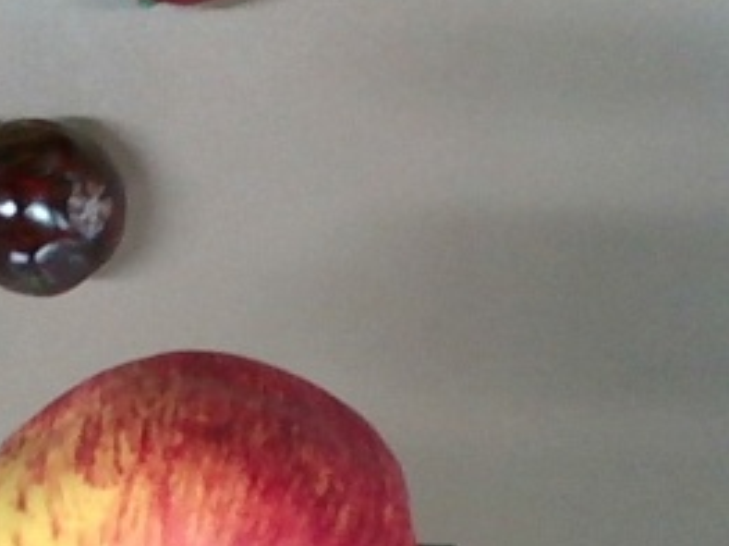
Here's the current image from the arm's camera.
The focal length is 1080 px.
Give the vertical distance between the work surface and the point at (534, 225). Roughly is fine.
0.00 m
